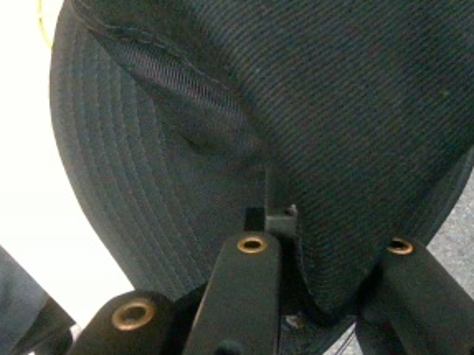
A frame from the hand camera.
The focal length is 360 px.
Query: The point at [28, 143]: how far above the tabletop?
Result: 0.000 m
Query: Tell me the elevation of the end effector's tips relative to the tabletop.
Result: 0.277 m
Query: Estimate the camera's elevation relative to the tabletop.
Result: 0.388 m
